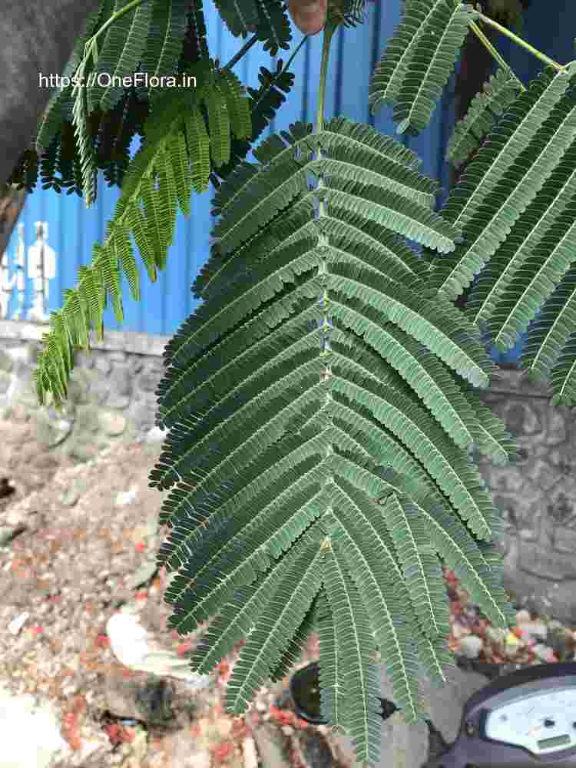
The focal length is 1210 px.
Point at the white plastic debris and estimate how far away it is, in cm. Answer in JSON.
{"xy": [148, 651], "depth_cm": 259.1}
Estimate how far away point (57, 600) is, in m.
2.838
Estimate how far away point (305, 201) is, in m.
1.112
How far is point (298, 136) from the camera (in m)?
1.138
